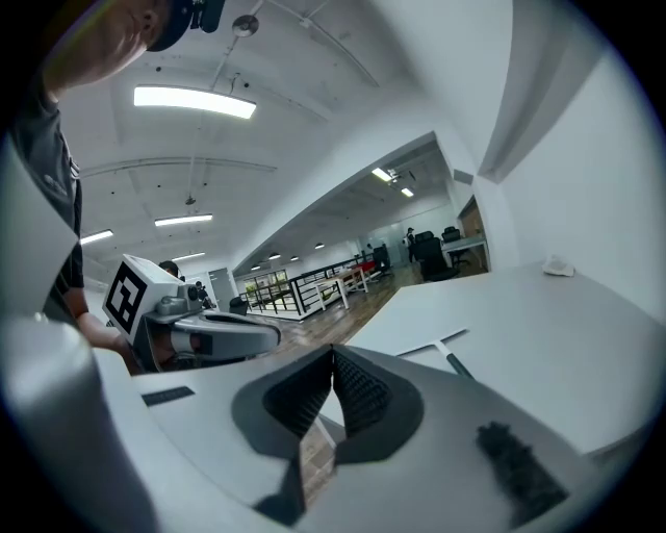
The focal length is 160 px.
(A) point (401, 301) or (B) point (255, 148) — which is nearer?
(A) point (401, 301)

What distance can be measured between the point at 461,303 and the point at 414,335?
0.290 meters

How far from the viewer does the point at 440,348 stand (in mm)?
345

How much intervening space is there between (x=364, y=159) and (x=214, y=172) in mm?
3031

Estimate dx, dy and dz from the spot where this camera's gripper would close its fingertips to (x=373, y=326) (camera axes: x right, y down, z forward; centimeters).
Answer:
(17.5, 22.0, 56.8)

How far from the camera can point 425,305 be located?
70.4 cm

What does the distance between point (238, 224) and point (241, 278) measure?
1.923 m

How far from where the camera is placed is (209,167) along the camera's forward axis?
2.285 meters

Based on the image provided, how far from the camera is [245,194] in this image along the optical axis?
365.3cm

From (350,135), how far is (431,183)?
413.5cm

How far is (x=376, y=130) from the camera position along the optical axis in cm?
162.0

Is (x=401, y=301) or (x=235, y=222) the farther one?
(x=235, y=222)

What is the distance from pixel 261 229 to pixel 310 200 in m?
1.976

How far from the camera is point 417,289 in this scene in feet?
3.153

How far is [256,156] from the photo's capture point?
2.487m

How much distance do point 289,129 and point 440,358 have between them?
335.8cm

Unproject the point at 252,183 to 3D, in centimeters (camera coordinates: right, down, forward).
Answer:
(-209.1, -206.8, 337.5)

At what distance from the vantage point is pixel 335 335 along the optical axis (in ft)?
7.628

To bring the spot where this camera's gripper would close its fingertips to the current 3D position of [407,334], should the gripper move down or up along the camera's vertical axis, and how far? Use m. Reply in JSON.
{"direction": "down", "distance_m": 0.198}

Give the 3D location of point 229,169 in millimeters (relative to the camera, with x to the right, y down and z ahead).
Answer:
(-2239, -2045, 2601)

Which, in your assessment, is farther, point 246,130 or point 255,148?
point 255,148

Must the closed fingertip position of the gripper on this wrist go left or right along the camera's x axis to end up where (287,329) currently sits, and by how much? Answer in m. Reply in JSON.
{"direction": "left", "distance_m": 1.038}

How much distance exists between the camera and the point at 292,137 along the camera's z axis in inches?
92.70

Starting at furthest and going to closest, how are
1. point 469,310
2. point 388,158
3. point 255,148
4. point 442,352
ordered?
point 255,148 > point 388,158 > point 469,310 > point 442,352

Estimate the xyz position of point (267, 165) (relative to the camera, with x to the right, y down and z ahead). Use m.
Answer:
(-1.443, -2.153, 2.827)

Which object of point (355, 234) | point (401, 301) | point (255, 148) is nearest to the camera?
point (401, 301)

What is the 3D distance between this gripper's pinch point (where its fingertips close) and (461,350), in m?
0.445
